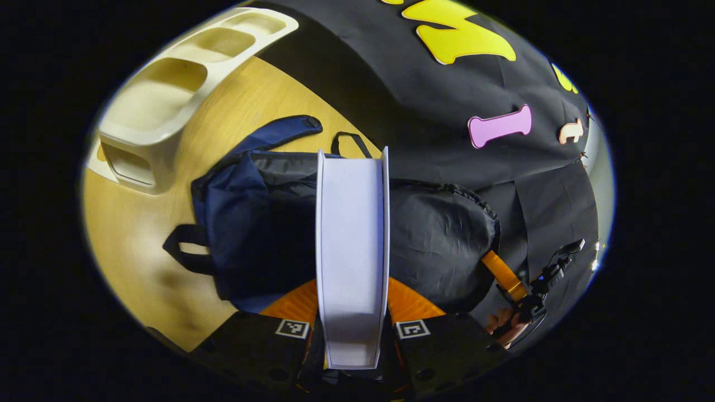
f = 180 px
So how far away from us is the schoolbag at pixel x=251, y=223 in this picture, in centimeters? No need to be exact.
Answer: Approx. 19 centimeters.
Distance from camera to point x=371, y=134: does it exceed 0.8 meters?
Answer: Nope.
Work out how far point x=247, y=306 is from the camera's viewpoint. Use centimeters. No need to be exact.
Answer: Approx. 15 centimeters.
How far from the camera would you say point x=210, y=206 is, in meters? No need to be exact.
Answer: Approx. 0.14 meters.
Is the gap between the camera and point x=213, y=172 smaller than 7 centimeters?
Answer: Nope.
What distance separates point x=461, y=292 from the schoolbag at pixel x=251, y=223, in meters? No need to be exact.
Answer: Approx. 0.30 meters.
